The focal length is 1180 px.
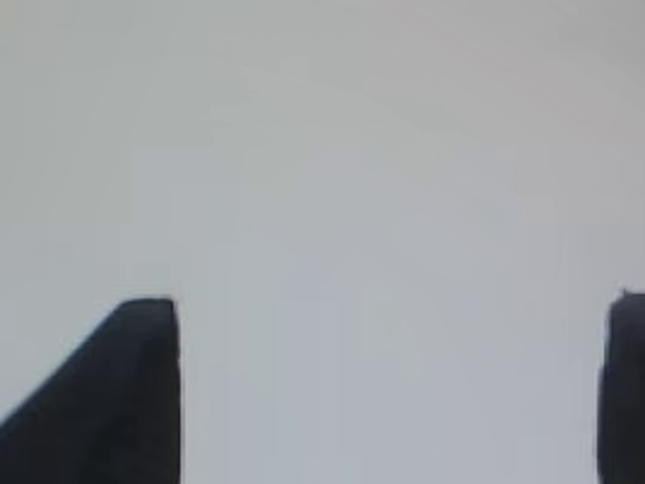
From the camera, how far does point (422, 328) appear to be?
49.8 centimetres

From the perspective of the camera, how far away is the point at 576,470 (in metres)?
0.457

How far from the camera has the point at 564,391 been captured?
0.472 m

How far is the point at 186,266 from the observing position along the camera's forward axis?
54.1 cm

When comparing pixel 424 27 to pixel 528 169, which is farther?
pixel 424 27

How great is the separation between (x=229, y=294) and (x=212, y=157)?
0.073 m

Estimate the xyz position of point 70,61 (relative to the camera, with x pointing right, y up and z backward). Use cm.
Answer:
(-13.2, 9.4, -61.7)

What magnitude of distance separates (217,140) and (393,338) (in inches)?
5.40

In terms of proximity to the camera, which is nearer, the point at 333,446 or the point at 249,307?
the point at 333,446

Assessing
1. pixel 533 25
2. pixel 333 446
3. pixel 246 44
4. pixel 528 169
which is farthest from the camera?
pixel 246 44

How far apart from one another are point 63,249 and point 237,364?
0.109 meters

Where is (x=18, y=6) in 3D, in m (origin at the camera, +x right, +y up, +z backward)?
(-0.167, 0.129, -0.646)

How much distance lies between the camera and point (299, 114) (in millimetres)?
564

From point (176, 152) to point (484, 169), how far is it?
15.0 cm

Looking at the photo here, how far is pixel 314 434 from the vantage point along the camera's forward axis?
49.0cm

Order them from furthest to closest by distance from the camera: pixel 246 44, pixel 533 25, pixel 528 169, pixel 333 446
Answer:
pixel 246 44 → pixel 533 25 → pixel 528 169 → pixel 333 446

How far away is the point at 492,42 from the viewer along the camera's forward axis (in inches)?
21.90

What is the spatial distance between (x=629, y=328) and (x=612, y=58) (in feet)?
1.455

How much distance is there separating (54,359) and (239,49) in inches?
6.85

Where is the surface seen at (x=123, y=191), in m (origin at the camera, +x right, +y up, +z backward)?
(-0.094, 0.024, -0.569)

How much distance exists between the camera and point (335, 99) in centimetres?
56.2

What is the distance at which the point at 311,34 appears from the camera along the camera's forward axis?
58.5cm

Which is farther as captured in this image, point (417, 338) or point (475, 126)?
point (475, 126)
